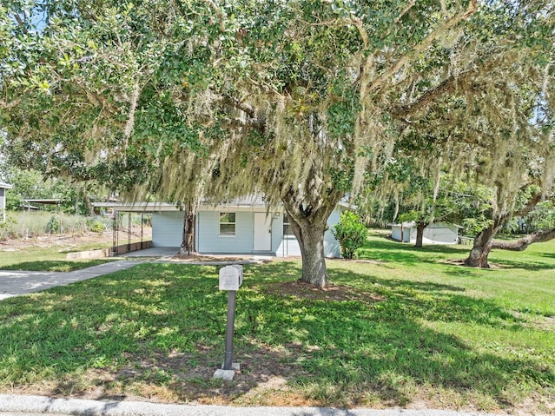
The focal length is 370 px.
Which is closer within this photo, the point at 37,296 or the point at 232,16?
the point at 232,16

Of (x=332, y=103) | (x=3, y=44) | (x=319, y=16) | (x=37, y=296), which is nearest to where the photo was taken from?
(x=3, y=44)

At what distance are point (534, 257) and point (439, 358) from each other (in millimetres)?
20286

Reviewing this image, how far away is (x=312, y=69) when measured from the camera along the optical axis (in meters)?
5.31

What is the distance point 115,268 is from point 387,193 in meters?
7.61

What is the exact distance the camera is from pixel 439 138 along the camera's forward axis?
6.60 meters

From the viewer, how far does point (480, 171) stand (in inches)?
287

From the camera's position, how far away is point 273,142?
227 inches

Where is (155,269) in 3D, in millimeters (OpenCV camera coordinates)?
(-3355, 1688, 10067)

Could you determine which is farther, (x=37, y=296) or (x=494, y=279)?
(x=494, y=279)

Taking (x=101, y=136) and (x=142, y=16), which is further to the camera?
(x=101, y=136)

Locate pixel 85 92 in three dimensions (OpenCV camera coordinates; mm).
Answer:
(-2029, -1222, 3882)

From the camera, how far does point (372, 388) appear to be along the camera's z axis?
3099 millimetres

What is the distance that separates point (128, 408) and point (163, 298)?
12.6 feet

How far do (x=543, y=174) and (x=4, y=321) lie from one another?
774 cm

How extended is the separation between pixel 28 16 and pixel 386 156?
4481 mm

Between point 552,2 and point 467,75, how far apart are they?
114 centimetres

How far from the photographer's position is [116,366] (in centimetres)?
347

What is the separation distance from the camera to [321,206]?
7349 millimetres

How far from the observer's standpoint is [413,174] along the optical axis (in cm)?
639

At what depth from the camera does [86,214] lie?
1110 inches

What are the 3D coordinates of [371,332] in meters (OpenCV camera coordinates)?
(1.18, 1.56, 4.62)

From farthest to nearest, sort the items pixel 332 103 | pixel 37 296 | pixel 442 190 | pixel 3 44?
pixel 442 190 > pixel 37 296 > pixel 332 103 > pixel 3 44
